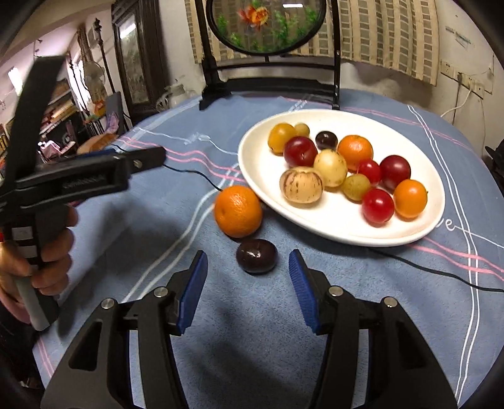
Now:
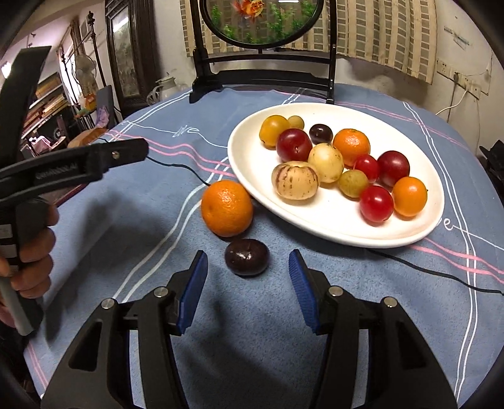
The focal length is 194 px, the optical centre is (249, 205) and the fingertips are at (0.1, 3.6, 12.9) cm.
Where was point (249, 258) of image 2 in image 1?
[259, 256]
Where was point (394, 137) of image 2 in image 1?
[398, 141]
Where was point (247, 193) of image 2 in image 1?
[257, 197]
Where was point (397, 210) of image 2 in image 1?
[398, 212]
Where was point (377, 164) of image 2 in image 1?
[380, 168]
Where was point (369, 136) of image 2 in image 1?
[371, 141]
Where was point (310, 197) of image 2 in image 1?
[315, 200]
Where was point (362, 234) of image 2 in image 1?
[364, 234]
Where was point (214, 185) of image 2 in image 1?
[225, 190]
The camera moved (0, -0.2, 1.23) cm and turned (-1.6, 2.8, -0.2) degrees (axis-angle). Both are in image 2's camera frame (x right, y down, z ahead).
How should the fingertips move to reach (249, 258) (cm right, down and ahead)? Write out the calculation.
In image 1: (259, 256)
Lens distortion: small
With the camera's turn undone = (259, 256) rotated by (1.6, -2.8, 0.2) degrees = (249, 250)
Shift in y = 250 - 258 = -8 px, too small to triangulate
Depth by eye ≈ 12.2 cm
Right of the camera = (x - centre x) · depth / focal length = (249 - 249) · 12.2 / 194 = 0.0 cm
Down from the camera = (y - centre y) · depth / focal length = (258 - 205) · 12.2 / 194 = 3.3 cm
From the fingertips = (right, down, depth) - fingertips = (0.0, 3.3, 12.2) - (0.1, 3.6, 12.9) = (-0.1, -0.3, -0.7) cm
Between the fingers? yes
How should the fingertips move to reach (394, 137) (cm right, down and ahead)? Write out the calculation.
In image 1: (398, 141)
Lens distortion: too large to triangulate
Depth by eye ≈ 20.9 cm
Right of the camera ≈ 20.9 cm
Down from the camera ≈ -9.8 cm
From the fingertips = (right, down, depth) - fingertips = (20.9, -9.8, 20.9) - (0.1, 3.6, 12.9) = (20.8, -13.4, 8.0) cm
Between the fingers? no
